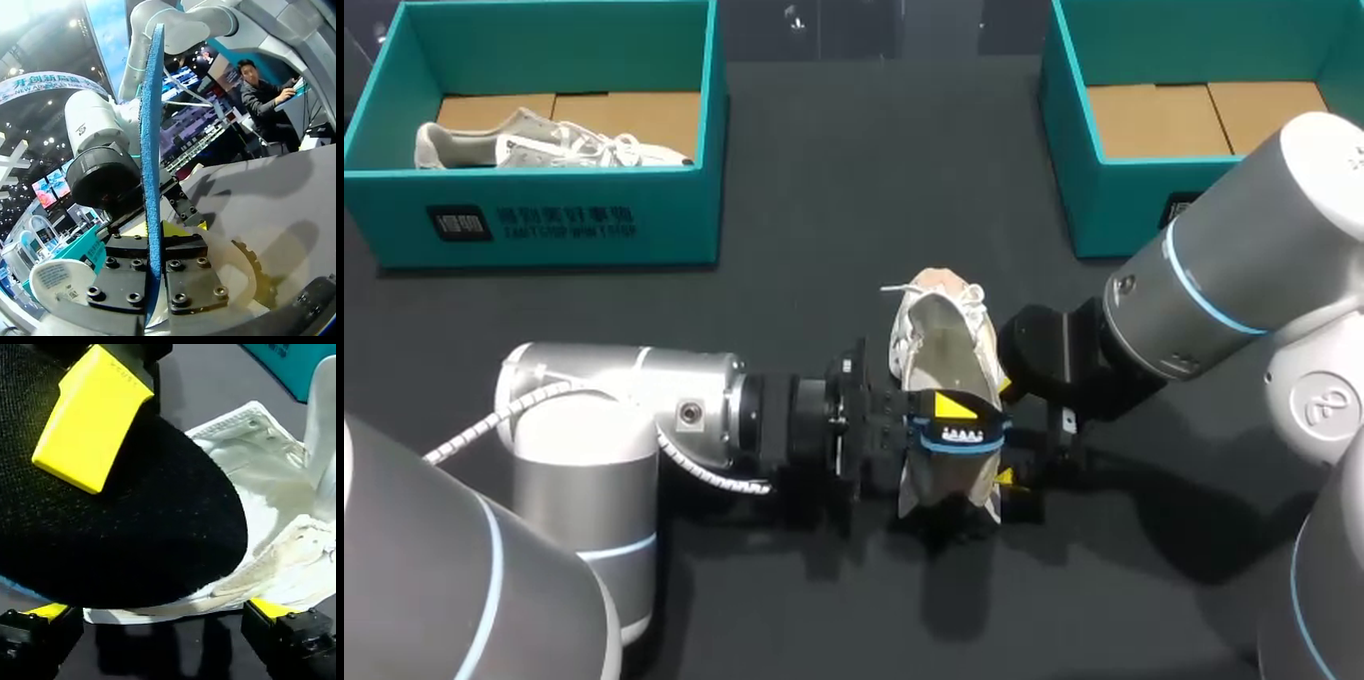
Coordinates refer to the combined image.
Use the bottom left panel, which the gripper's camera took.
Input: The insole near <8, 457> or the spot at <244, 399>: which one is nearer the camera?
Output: Between the insole near <8, 457> and the spot at <244, 399>, the lens is nearest to the insole near <8, 457>.
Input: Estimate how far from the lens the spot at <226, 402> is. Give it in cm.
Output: In camera coordinates, the spot at <226, 402> has a depth of 29.3 cm.
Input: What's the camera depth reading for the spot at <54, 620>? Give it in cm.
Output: The camera's distance to the spot at <54, 620> comes out to 8.0 cm.
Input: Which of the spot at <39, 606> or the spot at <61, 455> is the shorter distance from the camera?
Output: When the spot at <39, 606> and the spot at <61, 455> are compared by distance to the camera, the closer is the spot at <61, 455>.
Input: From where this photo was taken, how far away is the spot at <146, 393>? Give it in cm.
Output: The z-distance from the camera to the spot at <146, 393> is 6.7 cm.
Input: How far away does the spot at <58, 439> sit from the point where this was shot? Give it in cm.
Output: The camera depth at the spot at <58, 439> is 5.0 cm.
